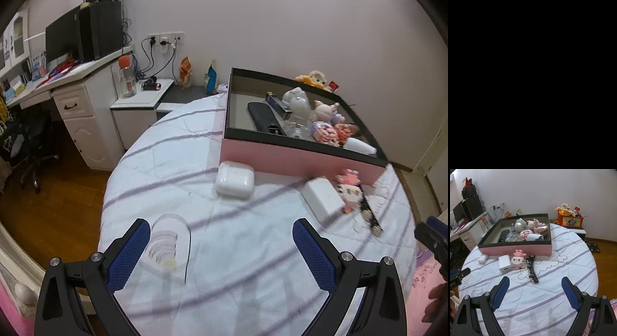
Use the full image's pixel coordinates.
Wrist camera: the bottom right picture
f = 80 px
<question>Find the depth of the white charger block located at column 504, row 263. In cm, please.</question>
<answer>Approx. 23.0 centimetres.</answer>
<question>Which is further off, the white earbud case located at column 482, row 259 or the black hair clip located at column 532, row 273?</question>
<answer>The white earbud case.</answer>
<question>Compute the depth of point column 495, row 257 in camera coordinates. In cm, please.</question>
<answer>Approx. 27.6 centimetres.</answer>
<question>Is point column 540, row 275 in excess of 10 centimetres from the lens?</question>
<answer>Yes.</answer>
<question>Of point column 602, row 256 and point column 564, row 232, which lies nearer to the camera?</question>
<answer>Point column 564, row 232.</answer>
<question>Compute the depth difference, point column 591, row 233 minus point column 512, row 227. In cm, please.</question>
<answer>Approx. 83.1 centimetres.</answer>
